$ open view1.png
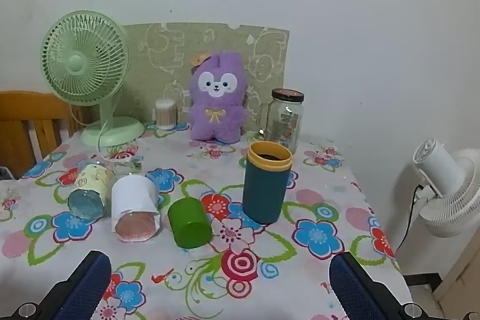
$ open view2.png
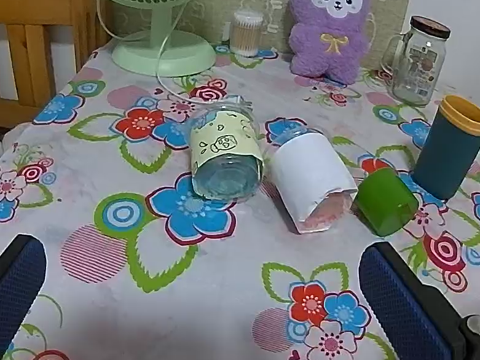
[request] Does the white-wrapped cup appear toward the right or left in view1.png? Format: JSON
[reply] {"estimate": "left"}
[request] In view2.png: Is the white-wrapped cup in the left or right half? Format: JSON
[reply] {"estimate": "right"}
